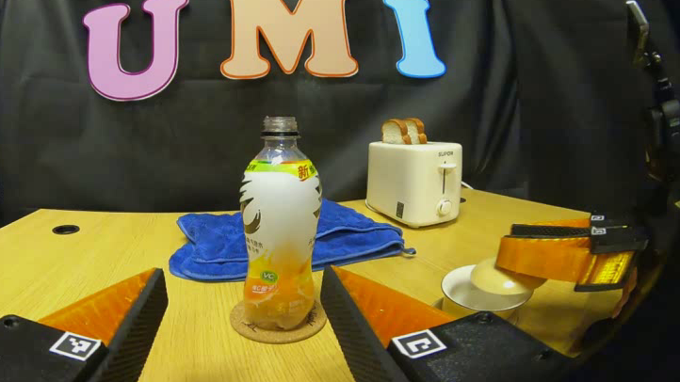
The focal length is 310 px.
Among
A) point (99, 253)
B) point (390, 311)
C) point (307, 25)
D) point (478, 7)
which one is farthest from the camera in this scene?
point (478, 7)

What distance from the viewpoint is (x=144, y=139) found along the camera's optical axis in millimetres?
534

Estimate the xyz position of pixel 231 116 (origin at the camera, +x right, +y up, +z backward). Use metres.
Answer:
(-0.235, 0.186, -0.608)

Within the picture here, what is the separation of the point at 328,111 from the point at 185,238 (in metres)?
0.47

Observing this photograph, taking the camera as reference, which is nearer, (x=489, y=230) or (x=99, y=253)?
(x=99, y=253)

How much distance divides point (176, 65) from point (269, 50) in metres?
0.22

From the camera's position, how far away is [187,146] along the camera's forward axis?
0.58 m

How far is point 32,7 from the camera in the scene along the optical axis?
28.4cm

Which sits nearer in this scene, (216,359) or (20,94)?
(216,359)

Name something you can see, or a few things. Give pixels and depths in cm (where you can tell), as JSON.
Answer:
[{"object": "coaster", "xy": [278, 327], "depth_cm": 22.9}, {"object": "teacup", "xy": [482, 286]}]

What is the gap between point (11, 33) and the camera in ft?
0.90

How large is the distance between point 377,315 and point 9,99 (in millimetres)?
810

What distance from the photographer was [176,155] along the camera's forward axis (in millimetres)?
574

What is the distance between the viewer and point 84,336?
2.40 inches

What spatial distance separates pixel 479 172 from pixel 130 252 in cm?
107.1

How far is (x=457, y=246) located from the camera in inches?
17.68

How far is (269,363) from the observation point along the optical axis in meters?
0.20

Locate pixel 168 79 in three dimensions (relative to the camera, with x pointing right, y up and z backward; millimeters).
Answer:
(-360, 270, -525)
